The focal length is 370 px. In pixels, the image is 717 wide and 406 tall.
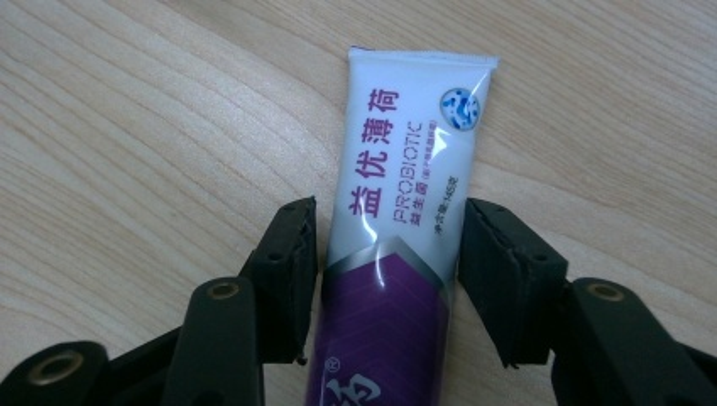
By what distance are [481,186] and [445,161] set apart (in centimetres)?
2.0

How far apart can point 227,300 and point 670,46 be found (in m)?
0.152

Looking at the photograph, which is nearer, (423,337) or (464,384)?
(423,337)

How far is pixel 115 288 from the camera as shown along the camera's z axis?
0.114m

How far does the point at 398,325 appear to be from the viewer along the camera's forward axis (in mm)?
89

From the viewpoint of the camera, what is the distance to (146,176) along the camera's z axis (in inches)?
4.73

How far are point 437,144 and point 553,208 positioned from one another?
4.3 centimetres

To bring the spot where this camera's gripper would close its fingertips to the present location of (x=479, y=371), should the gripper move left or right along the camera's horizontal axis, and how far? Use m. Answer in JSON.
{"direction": "right", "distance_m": 0.026}

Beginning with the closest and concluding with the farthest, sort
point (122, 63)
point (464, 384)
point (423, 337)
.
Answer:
point (423, 337)
point (464, 384)
point (122, 63)

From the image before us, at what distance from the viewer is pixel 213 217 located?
0.117m

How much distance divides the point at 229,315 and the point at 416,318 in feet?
0.150

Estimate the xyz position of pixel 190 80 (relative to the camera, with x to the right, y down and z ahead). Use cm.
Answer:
(-5.7, -4.2, 12.5)

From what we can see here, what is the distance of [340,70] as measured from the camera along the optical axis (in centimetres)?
12.3

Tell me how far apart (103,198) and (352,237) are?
8.6cm

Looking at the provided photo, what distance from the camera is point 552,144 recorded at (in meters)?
0.115

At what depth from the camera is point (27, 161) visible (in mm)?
123

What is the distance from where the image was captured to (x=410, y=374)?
8.2cm

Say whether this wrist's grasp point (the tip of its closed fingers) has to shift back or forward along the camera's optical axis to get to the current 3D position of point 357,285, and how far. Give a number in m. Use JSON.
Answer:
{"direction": "back", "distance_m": 0.021}

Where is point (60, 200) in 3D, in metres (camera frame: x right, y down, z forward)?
(-0.098, -0.001, 0.120)

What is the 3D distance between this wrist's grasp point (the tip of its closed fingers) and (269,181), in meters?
0.040

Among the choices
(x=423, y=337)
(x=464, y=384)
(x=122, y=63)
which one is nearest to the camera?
(x=423, y=337)

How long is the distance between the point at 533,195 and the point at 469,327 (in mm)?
45

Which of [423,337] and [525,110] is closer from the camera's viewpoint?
[423,337]

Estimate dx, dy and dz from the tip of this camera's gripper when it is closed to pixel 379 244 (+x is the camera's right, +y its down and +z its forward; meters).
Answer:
(-0.003, 0.004, -0.020)

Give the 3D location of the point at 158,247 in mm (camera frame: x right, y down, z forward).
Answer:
(-63, 14, 116)

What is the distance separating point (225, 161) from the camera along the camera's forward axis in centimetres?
12.0

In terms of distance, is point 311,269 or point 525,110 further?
point 525,110
